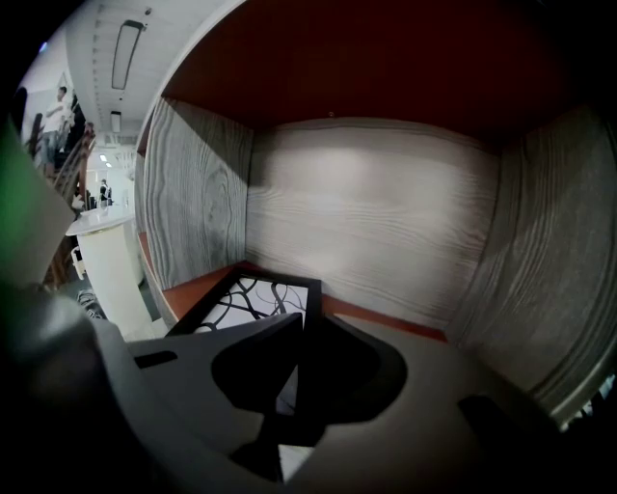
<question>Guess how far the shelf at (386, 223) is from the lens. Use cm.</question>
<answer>roughly 12.6 centimeters</answer>
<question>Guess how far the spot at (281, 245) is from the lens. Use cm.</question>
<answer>roughly 18.3 centimeters</answer>
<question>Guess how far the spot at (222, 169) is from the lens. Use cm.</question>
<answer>roughly 15.7 centimeters</answer>
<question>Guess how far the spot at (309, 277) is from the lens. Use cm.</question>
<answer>roughly 17.6 centimeters</answer>
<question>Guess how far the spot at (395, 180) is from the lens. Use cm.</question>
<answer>roughly 11.4 centimeters</answer>
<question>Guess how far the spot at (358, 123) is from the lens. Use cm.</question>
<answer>roughly 11.4 centimeters</answer>
